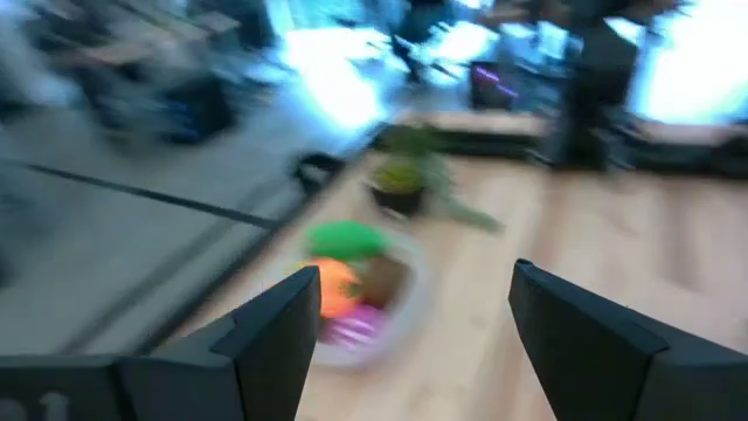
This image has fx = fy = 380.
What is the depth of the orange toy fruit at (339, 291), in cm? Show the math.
True size ≈ 5.4 cm
Edges: (332, 259), (344, 315)
Apparent size = √((344 - 332)² + (315 - 259)²) = 57 px
Depth = focal length · true size / apparent size = 380 · 5.4 / 57 = 36.0 cm
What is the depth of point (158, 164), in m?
3.027
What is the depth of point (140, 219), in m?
2.373
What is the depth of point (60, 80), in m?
3.621
